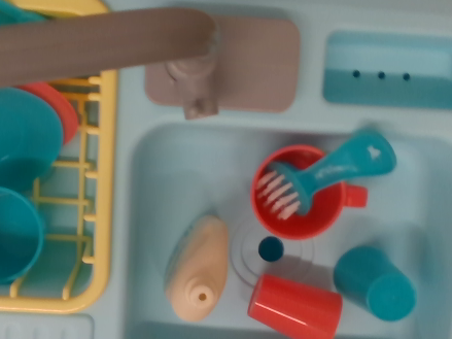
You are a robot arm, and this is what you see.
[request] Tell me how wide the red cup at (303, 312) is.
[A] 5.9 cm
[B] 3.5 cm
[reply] [B]
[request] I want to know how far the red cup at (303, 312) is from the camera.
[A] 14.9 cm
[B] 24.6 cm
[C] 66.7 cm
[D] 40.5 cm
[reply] [D]
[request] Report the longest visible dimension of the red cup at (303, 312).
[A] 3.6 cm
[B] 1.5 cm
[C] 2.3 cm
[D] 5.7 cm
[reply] [D]
